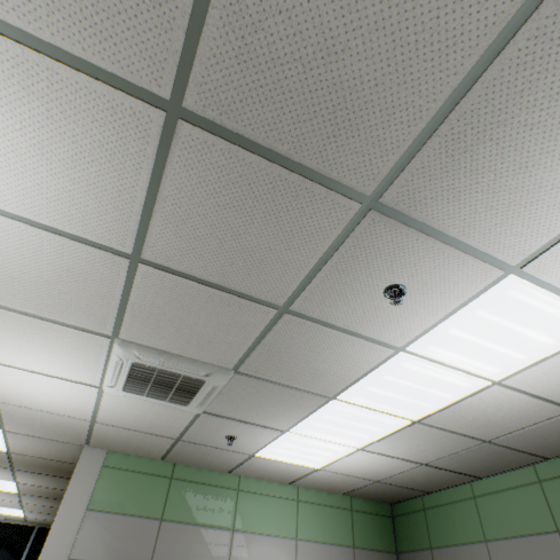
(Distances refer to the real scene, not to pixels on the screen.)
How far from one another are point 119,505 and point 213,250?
4.35 metres

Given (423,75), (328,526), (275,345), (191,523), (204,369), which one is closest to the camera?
(423,75)

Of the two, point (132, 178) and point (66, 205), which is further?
point (66, 205)

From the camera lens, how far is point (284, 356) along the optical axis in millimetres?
2971

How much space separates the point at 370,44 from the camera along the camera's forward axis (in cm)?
133

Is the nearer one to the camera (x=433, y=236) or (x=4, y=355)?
(x=433, y=236)

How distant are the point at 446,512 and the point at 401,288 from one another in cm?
489

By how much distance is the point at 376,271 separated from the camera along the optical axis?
219 centimetres

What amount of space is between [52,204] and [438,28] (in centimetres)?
197

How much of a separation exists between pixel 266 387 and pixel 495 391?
202cm

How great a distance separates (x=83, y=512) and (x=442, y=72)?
18.6ft

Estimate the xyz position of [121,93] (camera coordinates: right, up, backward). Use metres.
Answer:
(-0.65, 0.77, -1.53)

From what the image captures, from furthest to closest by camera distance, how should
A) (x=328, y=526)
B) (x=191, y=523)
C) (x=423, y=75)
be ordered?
(x=328, y=526)
(x=191, y=523)
(x=423, y=75)

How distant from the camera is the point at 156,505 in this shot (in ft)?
16.1

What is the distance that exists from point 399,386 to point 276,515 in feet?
11.8

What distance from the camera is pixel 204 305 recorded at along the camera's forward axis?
2.54 meters

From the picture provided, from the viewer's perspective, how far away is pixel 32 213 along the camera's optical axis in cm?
203

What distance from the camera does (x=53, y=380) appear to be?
356 centimetres

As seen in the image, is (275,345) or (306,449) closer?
(275,345)

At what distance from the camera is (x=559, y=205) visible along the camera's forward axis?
1773 mm

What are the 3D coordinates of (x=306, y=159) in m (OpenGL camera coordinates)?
(0.12, 0.55, -1.69)

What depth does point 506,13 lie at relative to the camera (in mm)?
1237

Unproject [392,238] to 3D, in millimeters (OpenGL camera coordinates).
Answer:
(617, 226, -1997)
